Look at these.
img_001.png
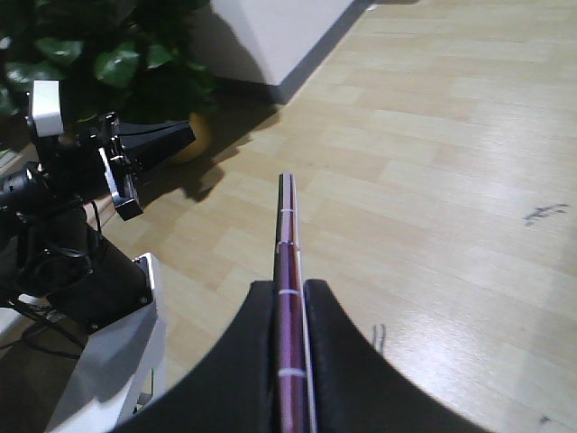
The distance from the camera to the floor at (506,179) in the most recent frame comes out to 1.42 m.
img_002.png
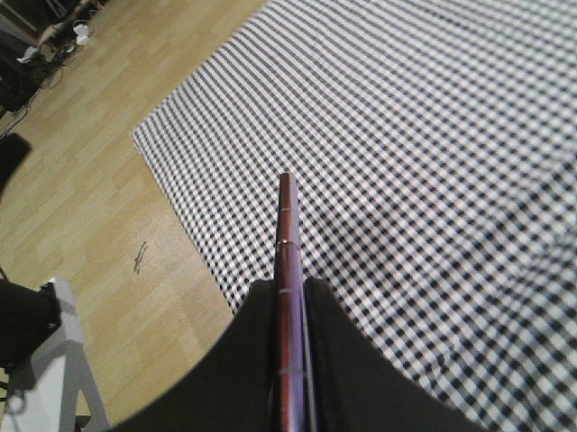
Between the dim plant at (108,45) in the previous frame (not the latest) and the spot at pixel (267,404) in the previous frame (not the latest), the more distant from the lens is the dim plant at (108,45) in the previous frame (not the latest).
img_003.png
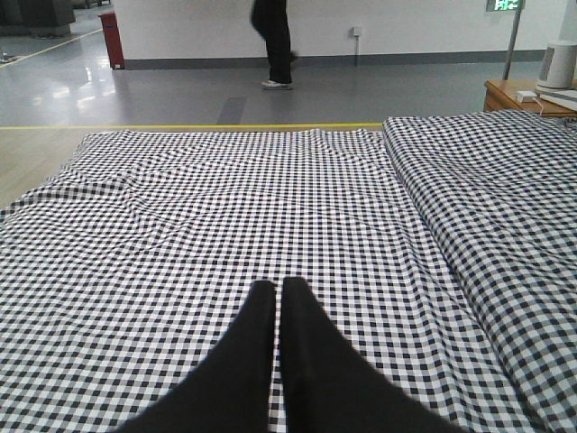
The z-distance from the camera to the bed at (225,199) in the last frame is 1.11 m.
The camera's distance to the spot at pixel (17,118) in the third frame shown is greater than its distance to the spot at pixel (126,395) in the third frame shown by 2.84 m.
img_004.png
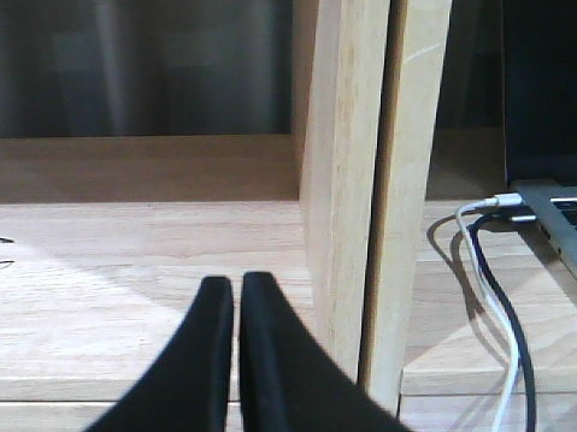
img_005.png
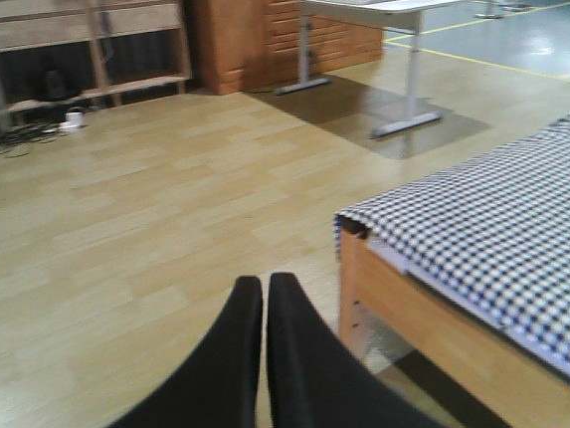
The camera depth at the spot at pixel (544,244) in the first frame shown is 1.25 m.
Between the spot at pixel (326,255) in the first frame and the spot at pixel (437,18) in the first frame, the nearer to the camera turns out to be the spot at pixel (326,255) in the first frame.
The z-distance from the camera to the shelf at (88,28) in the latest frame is 2.82 m.
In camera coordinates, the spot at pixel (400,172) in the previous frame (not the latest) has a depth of 0.26 m.
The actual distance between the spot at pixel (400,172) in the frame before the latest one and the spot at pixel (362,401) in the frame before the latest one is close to 0.19 m.
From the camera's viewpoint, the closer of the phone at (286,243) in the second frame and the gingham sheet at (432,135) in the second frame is the phone.
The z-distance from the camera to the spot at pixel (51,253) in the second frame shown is 2.05 m.
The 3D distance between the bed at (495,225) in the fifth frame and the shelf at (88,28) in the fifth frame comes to 2.67 m.
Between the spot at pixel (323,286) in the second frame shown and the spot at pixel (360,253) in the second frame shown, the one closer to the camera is the spot at pixel (323,286) in the second frame shown.
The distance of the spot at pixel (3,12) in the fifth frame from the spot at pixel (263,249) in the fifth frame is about 2.04 m.
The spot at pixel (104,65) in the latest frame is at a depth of 3.13 m.
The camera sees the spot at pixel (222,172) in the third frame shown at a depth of 1.25 m.
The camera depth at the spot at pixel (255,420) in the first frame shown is 0.06 m.
